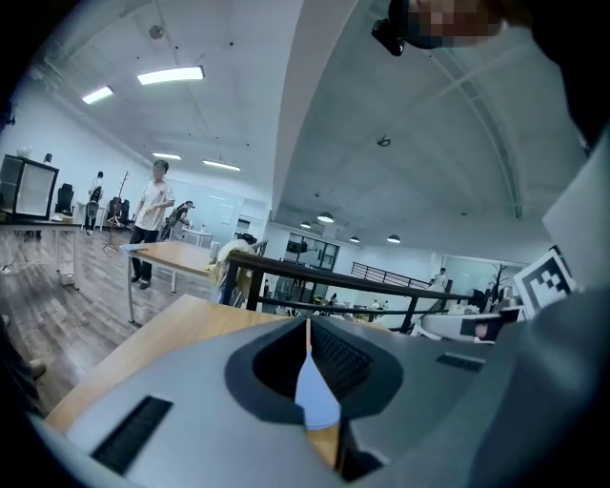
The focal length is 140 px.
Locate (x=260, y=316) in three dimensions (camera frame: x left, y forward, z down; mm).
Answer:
(213, 631, 345)

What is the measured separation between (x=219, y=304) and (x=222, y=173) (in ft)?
17.455

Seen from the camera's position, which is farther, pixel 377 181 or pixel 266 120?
pixel 377 181

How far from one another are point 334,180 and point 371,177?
1.126 meters

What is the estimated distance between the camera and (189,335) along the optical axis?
0.347m

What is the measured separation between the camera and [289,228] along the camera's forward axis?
674.2 cm

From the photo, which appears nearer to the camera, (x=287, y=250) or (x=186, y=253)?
(x=186, y=253)

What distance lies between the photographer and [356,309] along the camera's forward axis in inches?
38.17

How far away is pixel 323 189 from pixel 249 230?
2.999 metres

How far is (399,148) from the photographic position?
2.203 m

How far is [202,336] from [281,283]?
684.1cm

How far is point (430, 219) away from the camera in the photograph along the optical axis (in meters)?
4.055

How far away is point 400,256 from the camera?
5.427 metres

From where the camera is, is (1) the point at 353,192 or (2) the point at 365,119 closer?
(2) the point at 365,119

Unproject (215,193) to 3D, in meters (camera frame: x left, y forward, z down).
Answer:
(3.111, 4.381, -1.793)

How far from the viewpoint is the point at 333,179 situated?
4.085 metres

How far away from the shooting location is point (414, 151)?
210.8cm
